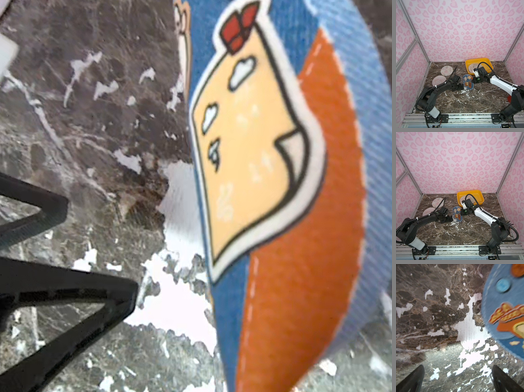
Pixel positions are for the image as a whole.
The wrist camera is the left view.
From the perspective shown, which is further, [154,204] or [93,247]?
[93,247]

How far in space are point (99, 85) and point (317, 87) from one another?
23.6 centimetres

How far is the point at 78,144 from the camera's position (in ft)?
1.009

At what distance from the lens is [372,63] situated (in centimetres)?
8.0

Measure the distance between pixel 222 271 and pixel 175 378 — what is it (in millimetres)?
187

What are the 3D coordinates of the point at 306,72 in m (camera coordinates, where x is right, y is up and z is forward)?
(0.021, 0.022, 0.083)

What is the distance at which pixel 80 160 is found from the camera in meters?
0.307

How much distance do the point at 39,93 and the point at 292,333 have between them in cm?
28.4

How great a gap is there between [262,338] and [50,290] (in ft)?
0.372

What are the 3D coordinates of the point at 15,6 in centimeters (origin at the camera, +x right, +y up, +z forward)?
(-13.5, 13.5, 34.2)

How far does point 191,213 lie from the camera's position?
26.2cm

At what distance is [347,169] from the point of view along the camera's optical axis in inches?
3.25

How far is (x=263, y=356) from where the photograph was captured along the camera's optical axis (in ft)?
0.304

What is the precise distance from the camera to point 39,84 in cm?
32.7

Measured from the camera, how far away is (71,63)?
12.24 inches
